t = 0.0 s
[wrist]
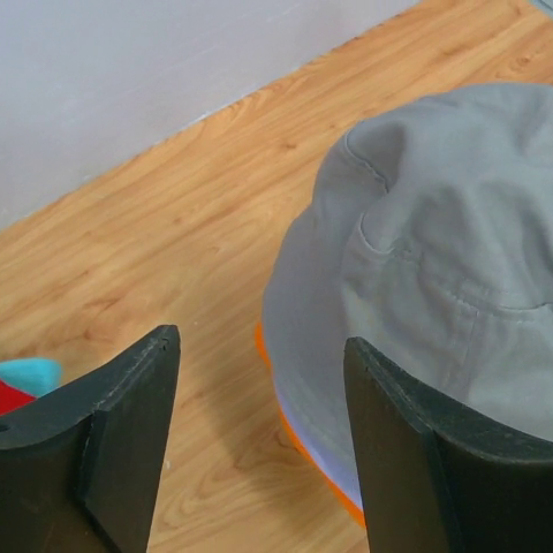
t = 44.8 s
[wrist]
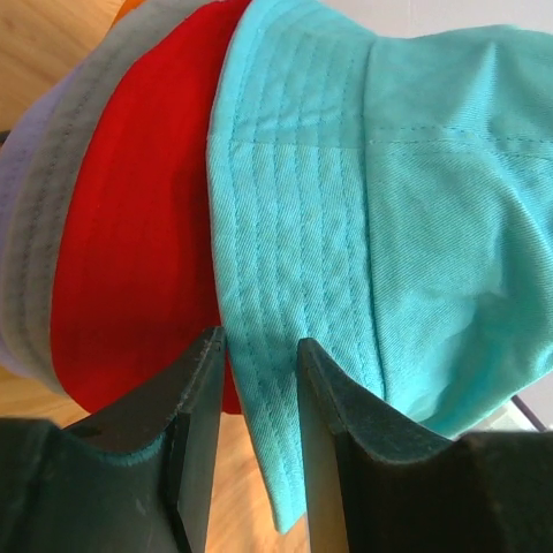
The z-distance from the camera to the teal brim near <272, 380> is 14.2 centimetres.
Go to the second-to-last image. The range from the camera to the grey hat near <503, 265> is 18.2 centimetres.
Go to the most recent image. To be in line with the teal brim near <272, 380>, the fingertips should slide 0.4 centimetres to the right.
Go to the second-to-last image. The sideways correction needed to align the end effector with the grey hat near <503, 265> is 8.8 centimetres to the right.
